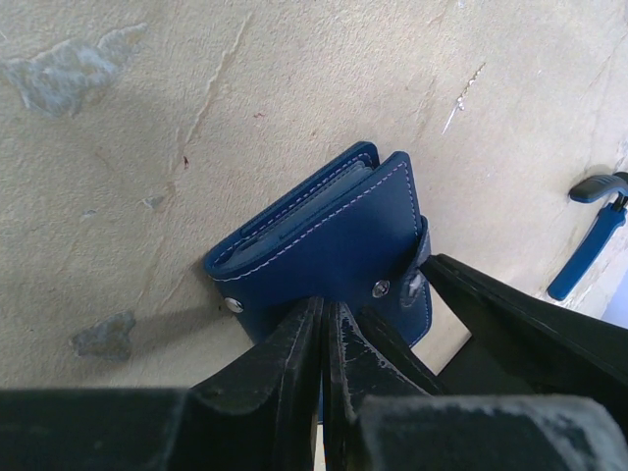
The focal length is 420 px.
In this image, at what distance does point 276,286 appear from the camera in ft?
0.44

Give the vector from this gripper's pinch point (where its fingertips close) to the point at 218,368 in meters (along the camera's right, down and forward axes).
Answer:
(-0.038, 0.023, 0.007)

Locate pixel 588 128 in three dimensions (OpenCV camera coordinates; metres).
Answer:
(0.194, -0.076, 0.285)

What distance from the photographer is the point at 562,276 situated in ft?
1.28

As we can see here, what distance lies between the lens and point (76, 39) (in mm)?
89

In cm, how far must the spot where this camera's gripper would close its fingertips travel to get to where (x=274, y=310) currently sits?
1.8

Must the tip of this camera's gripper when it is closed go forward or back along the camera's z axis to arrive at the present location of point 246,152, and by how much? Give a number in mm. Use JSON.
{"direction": "back", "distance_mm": 23}

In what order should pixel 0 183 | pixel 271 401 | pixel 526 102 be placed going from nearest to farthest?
pixel 271 401 → pixel 0 183 → pixel 526 102

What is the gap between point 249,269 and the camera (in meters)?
0.13

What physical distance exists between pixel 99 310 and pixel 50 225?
0.03 meters

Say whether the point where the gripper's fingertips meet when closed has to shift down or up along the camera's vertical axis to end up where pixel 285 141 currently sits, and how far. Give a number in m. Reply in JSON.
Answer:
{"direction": "up", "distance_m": 0.054}

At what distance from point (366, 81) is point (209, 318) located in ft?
0.31

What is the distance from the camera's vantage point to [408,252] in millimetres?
168

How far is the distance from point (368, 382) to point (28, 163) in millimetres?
84

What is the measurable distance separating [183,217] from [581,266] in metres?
0.40

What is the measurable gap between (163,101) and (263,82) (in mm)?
28

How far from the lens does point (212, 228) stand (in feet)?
0.42

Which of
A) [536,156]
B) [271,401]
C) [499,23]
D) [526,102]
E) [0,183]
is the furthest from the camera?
[536,156]

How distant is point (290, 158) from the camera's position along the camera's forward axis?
13.6 cm

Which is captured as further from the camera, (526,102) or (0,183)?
(526,102)

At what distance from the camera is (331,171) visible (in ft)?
0.48

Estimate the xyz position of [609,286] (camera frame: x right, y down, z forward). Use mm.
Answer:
(443, 76, 599)

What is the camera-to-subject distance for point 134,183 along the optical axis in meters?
0.11

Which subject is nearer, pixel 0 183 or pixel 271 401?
pixel 271 401

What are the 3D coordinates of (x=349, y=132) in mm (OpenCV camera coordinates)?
(13, -36, 147)

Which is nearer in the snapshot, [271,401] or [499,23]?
[271,401]

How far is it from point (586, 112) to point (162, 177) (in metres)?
0.28
